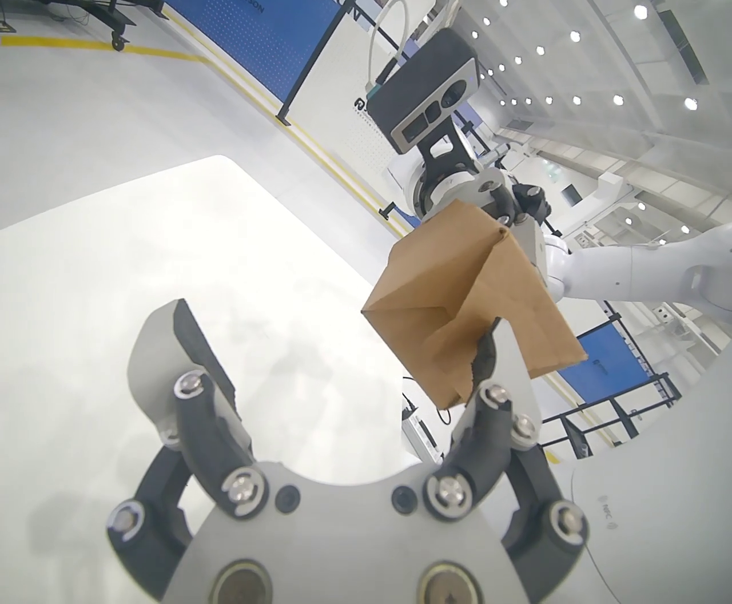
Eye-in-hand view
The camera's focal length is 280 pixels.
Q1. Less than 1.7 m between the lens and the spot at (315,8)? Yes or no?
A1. No

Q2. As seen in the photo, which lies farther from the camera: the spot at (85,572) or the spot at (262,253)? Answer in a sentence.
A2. The more distant is the spot at (262,253).

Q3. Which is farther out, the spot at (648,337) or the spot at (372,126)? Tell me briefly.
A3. The spot at (648,337).

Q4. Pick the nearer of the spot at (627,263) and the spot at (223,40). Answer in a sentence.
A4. The spot at (627,263) is in front.

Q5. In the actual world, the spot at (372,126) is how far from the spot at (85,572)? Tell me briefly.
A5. Around 3.16 m, point to point.

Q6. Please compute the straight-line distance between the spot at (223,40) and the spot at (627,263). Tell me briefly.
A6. Roughly 3.56 m.

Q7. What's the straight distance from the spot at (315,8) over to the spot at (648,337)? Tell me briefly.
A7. Roughly 5.71 m.

